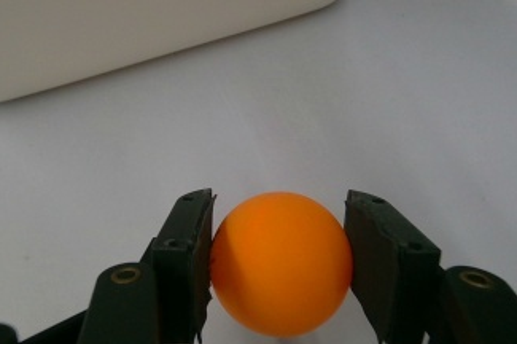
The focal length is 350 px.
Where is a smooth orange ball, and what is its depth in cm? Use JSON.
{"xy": [280, 261], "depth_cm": 8.1}
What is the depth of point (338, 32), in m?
0.206
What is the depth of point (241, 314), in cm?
8.5
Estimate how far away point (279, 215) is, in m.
0.087
